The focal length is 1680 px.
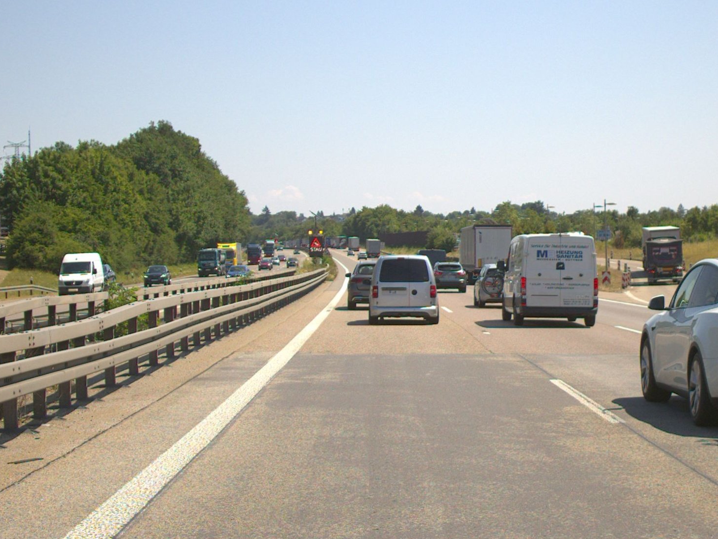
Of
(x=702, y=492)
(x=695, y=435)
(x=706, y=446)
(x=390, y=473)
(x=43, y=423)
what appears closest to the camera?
(x=702, y=492)

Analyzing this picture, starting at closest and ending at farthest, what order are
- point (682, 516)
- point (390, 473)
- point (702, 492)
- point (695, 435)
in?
point (682, 516) → point (702, 492) → point (390, 473) → point (695, 435)

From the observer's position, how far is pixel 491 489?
11.3 metres

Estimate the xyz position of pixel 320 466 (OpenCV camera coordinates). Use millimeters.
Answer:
(-291, 1476, 12683)

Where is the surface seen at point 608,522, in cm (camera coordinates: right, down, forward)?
(146, 147, 978)

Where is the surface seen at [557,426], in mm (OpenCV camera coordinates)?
(1847, 1452, 15595)

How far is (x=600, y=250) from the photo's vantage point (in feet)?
131

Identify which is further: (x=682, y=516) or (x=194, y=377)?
(x=194, y=377)

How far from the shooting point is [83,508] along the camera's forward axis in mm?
10490

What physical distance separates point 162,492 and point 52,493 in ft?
2.48

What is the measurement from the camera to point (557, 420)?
1609 cm

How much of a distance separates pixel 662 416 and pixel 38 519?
8000 mm

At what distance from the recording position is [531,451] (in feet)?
44.1

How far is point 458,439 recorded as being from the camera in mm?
14410

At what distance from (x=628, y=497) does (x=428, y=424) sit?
4.83 metres

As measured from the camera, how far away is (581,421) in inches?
634

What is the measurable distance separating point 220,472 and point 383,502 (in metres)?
1.92

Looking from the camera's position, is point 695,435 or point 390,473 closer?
point 390,473

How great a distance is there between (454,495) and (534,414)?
593cm

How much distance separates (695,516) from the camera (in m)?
10.0

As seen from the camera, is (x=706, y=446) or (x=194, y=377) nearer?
(x=706, y=446)

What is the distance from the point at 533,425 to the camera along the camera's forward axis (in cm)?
1562

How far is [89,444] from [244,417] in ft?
8.13
